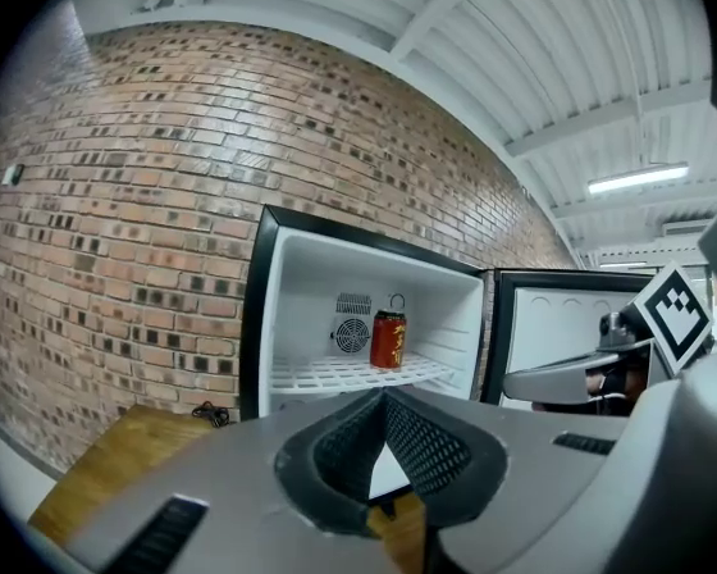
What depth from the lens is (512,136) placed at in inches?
51.69

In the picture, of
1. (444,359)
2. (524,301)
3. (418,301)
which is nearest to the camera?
(524,301)

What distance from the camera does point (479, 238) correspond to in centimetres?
101.6

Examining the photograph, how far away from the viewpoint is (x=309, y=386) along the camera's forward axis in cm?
25.5

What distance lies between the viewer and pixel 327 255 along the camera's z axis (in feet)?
0.954

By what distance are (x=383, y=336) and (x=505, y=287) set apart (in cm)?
24.8

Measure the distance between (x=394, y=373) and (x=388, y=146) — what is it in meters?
0.904

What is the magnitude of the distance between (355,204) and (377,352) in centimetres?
55.8

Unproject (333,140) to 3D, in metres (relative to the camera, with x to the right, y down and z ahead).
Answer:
(-0.108, -0.578, 0.659)

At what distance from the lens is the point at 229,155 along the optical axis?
20.38 inches

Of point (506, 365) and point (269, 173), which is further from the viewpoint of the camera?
point (269, 173)

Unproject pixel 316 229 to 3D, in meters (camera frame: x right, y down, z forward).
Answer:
(-0.049, -0.066, 0.220)

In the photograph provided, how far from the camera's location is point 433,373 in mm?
346

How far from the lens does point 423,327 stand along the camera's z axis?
1.566ft

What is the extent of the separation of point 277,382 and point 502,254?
1485 millimetres

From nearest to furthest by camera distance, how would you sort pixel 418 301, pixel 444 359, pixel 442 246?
pixel 444 359 → pixel 418 301 → pixel 442 246

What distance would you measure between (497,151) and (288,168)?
174.3 centimetres

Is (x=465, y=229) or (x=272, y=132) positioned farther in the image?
(x=465, y=229)

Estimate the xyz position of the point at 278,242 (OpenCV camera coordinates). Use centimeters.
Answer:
(-8.8, -4.8, 20.4)

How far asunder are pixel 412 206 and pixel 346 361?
2.348 feet

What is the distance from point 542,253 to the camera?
158.5cm

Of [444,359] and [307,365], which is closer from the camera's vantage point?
[307,365]

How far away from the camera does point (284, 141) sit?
58.8cm
